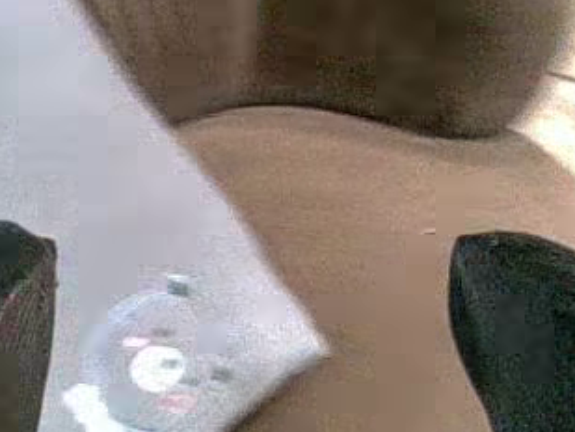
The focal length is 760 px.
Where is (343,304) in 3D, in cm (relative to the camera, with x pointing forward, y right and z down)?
(51.7, 3.6, 5.9)

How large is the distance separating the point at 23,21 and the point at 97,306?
7.62 inches

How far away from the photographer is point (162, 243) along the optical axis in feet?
1.459

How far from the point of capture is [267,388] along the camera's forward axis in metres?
0.434

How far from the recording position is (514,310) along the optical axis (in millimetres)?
90

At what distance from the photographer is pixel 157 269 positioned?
434mm

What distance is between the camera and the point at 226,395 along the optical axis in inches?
16.34

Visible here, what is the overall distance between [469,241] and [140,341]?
32.5cm

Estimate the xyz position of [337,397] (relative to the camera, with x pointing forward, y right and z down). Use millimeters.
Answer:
(463, 29, 109)

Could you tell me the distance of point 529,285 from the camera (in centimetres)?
8.7

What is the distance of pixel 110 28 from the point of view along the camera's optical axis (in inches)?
24.31

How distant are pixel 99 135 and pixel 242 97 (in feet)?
1.003

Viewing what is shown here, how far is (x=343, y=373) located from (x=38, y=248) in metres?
0.402

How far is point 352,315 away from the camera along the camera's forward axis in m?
0.511

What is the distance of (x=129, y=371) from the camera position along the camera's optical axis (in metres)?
0.398

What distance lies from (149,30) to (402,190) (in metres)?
0.256

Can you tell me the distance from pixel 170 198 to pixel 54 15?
5.90 inches

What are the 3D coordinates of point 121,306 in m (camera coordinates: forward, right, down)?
(0.413, -0.092, 0.050)
